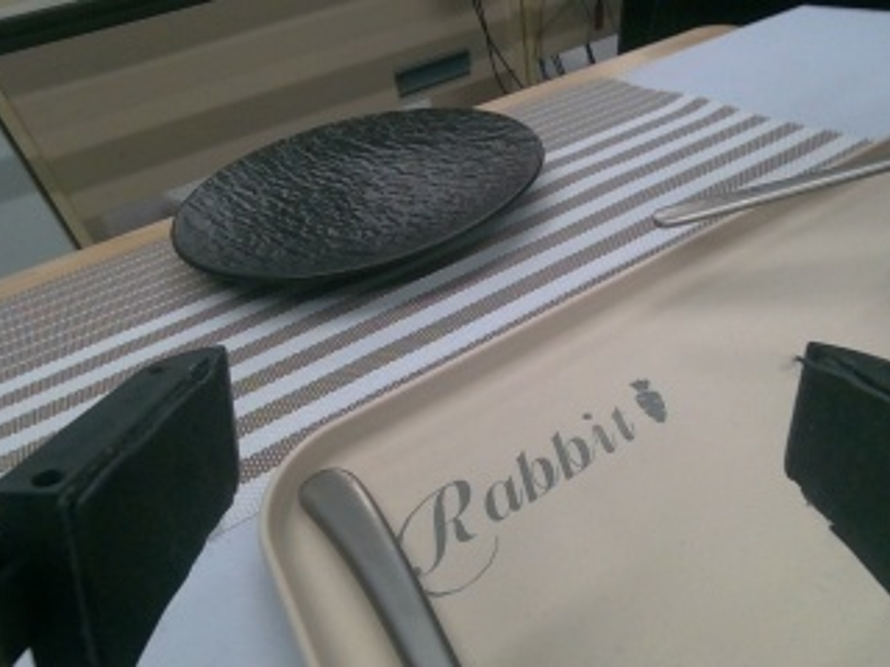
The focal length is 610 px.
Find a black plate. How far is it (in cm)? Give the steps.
Pixel: (357, 195)
Edge pixels: (174, 240), (544, 148)
Span in the image = √((544 − 174)² + (240 − 148)²) = 381 px
Actual span ≈ 20.1 cm
Distance = focal length × actual span / span in the image = 610 × 20.1 / 381 = 32.2 cm
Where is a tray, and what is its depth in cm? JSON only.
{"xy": [691, 529], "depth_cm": 16.0}
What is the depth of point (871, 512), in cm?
7.9
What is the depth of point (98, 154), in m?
1.238
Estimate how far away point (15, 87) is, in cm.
111.1
